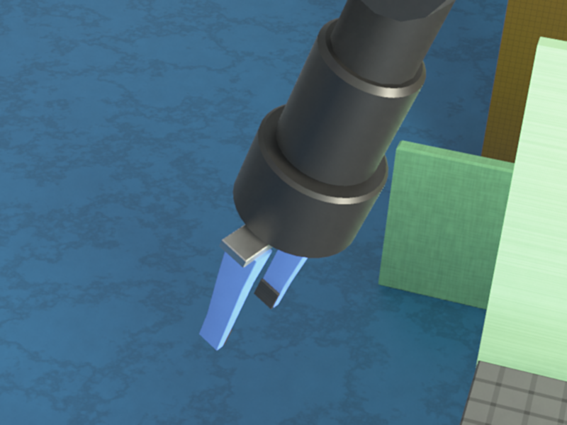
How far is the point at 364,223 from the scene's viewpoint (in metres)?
2.583

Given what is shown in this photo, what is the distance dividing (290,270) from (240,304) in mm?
57

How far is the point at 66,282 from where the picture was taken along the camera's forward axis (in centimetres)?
233.2

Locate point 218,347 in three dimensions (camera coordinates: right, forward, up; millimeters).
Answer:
(-38, 746, -79)

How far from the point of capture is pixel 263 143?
2.142 ft

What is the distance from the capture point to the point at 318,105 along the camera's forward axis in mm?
616

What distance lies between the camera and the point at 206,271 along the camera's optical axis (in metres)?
2.395

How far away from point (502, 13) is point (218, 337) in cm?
300.7

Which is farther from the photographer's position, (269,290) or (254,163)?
(269,290)

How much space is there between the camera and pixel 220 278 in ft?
2.305

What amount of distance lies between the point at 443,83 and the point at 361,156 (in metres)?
2.588

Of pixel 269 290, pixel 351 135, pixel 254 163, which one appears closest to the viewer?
pixel 351 135

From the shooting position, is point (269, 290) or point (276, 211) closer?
point (276, 211)

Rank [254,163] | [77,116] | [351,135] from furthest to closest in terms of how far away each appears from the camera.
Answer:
[77,116], [254,163], [351,135]

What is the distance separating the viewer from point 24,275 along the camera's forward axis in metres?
2.343

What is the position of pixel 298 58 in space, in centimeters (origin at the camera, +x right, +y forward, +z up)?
(3.9, 324.3, 39.3)

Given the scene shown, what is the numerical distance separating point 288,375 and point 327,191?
1.532 metres

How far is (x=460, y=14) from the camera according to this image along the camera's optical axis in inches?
140.60

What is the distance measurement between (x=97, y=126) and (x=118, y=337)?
30.72 inches

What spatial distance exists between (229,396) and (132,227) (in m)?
0.540

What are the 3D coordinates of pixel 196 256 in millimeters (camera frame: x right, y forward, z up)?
(-166, 2436, -85)

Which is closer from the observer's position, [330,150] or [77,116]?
[330,150]

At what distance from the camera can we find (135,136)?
2828mm
